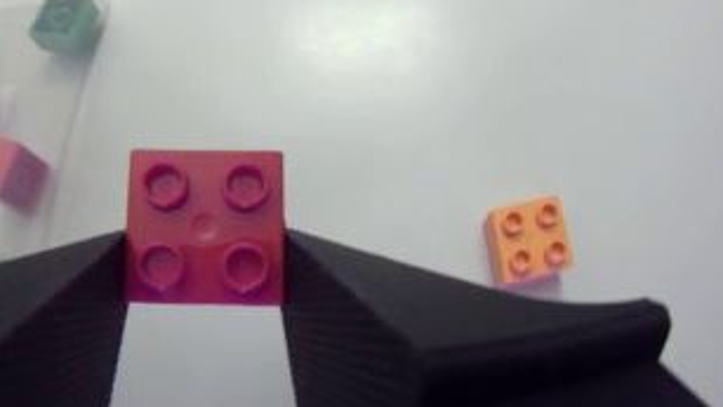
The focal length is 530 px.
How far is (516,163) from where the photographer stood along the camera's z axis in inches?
9.69

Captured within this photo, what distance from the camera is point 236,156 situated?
0.328ft

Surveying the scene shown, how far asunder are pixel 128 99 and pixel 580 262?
0.800 ft

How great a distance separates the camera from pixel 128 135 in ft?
0.844

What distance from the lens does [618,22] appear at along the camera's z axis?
10.55 inches

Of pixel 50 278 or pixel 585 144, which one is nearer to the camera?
pixel 50 278

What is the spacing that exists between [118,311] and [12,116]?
16.4 centimetres

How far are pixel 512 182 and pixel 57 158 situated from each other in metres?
0.228

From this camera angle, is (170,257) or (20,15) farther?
(20,15)

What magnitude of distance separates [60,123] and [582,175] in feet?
0.875

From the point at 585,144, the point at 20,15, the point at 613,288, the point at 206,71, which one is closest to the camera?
the point at 20,15

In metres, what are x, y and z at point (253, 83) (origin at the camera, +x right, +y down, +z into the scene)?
(-0.055, -0.061, 0.264)

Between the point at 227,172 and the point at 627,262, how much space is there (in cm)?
20.5

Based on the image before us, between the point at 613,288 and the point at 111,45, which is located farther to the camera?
the point at 111,45

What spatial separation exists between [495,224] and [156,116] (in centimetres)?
17.6

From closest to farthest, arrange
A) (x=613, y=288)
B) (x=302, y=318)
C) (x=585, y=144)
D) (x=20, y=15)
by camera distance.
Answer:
(x=302, y=318), (x=20, y=15), (x=613, y=288), (x=585, y=144)

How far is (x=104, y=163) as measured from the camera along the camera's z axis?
25.2cm

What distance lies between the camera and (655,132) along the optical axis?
0.813ft

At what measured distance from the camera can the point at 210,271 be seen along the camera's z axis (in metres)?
0.098

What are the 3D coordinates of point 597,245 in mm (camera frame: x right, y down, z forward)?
(111, 23, 233)

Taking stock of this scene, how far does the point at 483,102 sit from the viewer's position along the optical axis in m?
0.256

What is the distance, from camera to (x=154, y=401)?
0.216 metres

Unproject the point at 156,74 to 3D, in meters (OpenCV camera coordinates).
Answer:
(-0.110, -0.070, 0.268)
